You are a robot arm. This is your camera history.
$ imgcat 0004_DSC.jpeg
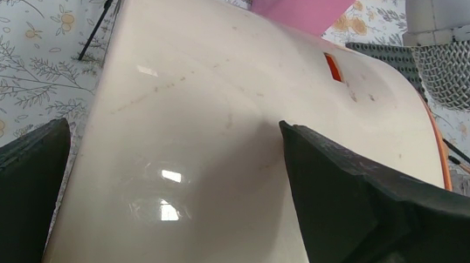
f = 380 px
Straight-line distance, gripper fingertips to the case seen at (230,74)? 32 millimeters.
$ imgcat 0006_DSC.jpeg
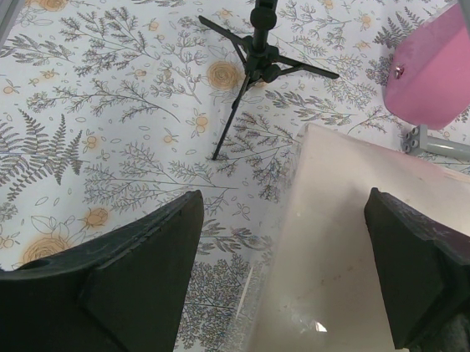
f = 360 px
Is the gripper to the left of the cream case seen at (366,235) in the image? Yes.
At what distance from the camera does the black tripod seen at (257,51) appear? 367 millimeters.
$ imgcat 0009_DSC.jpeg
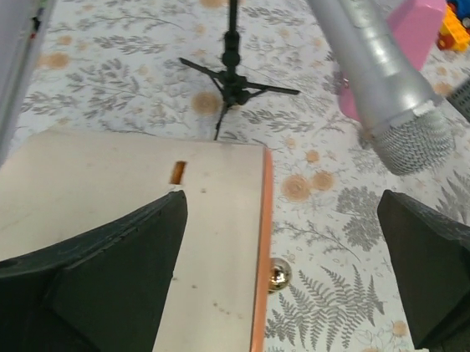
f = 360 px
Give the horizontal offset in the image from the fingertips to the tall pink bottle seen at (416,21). Right: 151 millimeters.
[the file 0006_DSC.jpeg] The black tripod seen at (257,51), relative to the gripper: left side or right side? Left.
